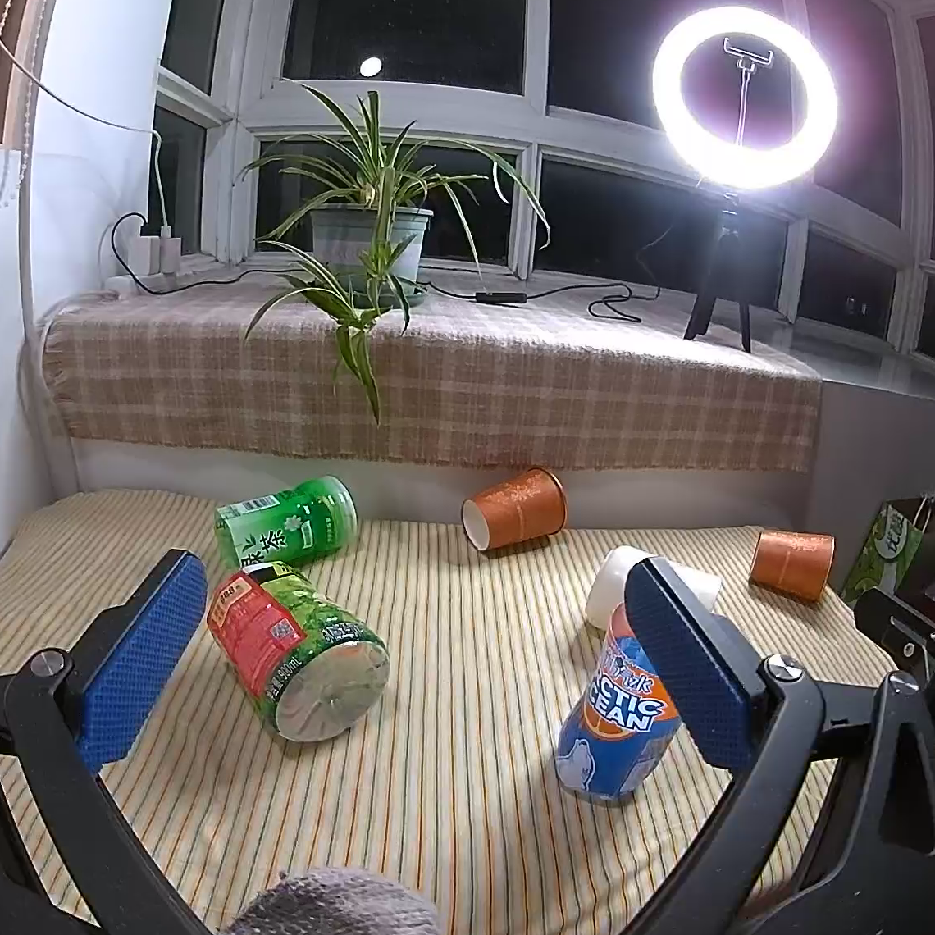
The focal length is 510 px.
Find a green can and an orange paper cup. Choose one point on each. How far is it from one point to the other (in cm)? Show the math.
Green can: pixel (303, 523), depth ≈ 41.0 cm
Orange paper cup: pixel (522, 508), depth ≈ 45.2 cm
Gap in the image plane ≈ 19.2 cm
Depth gap = 45.2 - 41.0 = 4.2 cm
Total distance = sqrt(gap in the image plane^2 + depth gap^2) = sqrt(19.2^2 + 4.2^2) = 19.7 cm
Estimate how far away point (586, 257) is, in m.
1.202
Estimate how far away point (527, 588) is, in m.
0.418
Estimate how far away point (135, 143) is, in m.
0.594
